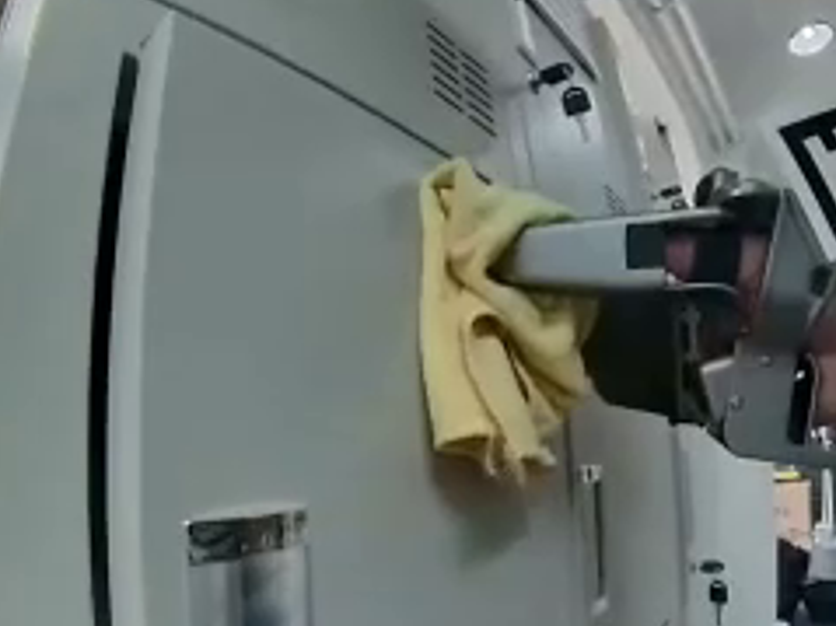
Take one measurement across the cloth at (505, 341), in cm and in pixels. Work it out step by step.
Actual span ≈ 13.5 cm
Opposite edges: (505, 183), (505, 473)
Span in pixels = 473 - 183 = 290 px
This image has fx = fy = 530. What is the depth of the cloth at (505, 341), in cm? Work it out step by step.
Depth = focal length × actual span / span in pixels = 530 × 13.5 / 290 = 24.7 cm
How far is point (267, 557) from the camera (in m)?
0.146
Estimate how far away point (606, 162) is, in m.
0.520
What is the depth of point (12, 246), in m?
0.124
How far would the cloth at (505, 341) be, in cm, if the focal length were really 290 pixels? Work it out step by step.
Depth = focal length × actual span / span in pixels = 290 × 13.5 / 290 = 13.5 cm
